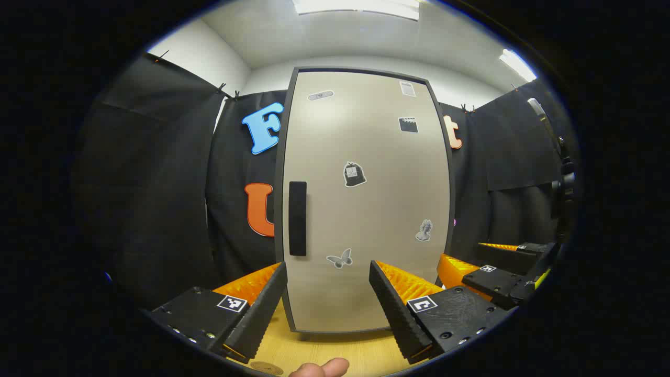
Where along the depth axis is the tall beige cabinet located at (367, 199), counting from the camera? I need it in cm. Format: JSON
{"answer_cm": 32.5}

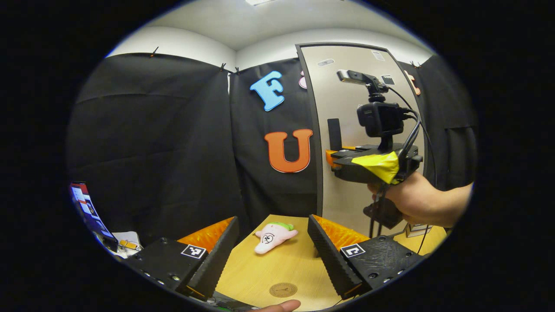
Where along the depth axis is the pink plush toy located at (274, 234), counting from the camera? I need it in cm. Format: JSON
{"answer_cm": 54.5}

